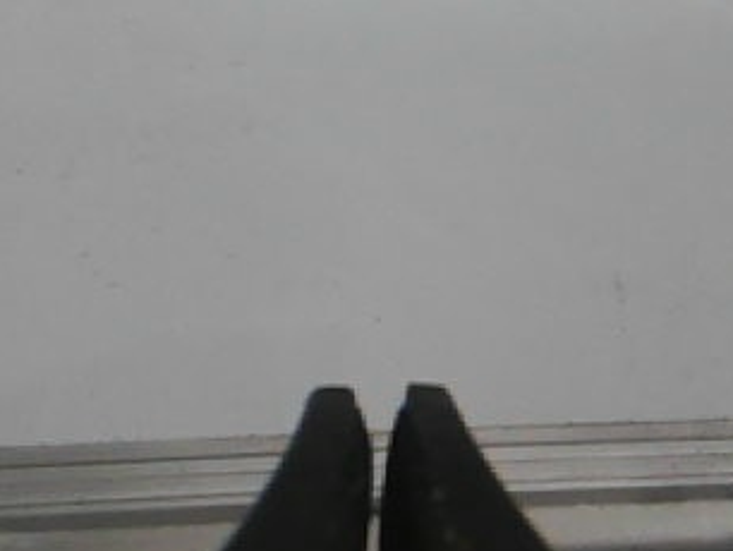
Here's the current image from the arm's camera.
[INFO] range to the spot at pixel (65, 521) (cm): 16.7
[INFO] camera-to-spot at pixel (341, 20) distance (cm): 17.9
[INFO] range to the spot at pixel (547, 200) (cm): 17.9
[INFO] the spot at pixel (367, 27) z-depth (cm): 17.9
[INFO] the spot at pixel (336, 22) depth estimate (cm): 17.9
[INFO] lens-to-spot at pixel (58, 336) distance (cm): 17.1
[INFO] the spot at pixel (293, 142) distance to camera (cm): 17.7
